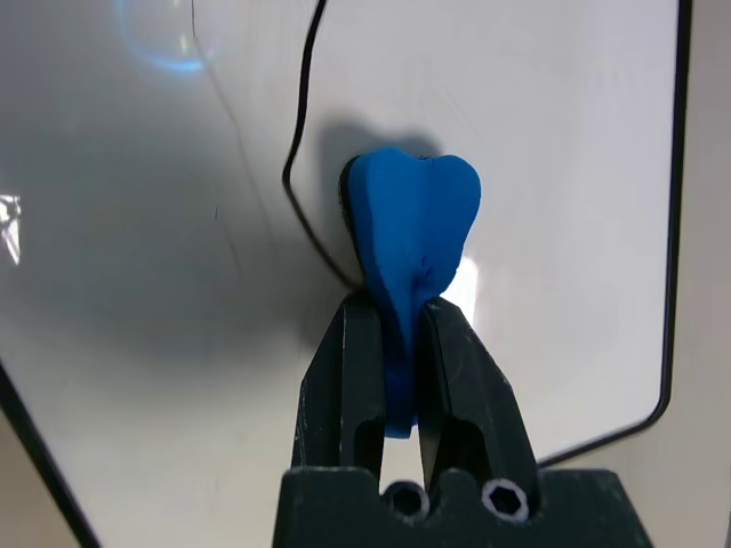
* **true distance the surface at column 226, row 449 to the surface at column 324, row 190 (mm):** 85
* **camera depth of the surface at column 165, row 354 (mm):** 126
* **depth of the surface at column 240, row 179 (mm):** 118
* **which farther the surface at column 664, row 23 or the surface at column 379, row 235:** surface at column 664, row 23
